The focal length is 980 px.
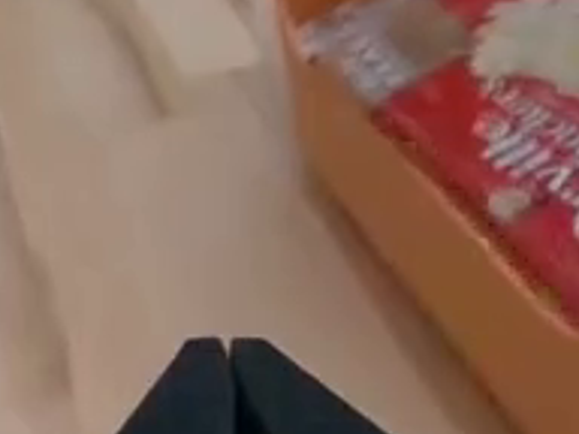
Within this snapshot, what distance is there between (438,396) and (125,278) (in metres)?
0.124

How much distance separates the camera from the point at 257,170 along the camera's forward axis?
0.423 m

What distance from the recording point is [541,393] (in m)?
0.271

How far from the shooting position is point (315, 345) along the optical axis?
350 millimetres

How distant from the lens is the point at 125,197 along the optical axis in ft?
1.345

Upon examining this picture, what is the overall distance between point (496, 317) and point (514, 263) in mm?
16

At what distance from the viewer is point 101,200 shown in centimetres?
40.8

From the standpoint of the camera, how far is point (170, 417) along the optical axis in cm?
8.3

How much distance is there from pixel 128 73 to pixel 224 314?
0.166 meters

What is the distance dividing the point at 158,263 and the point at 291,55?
0.311 ft

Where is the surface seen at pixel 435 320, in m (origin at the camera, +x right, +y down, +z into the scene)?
(0.045, 0.034, 0.327)

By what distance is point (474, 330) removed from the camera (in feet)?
0.979

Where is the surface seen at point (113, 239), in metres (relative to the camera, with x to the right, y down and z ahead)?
(-0.072, 0.009, 0.391)

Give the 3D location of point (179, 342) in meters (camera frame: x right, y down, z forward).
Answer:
(-0.041, 0.045, 0.351)

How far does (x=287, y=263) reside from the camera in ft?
1.249

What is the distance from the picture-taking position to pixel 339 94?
327 mm
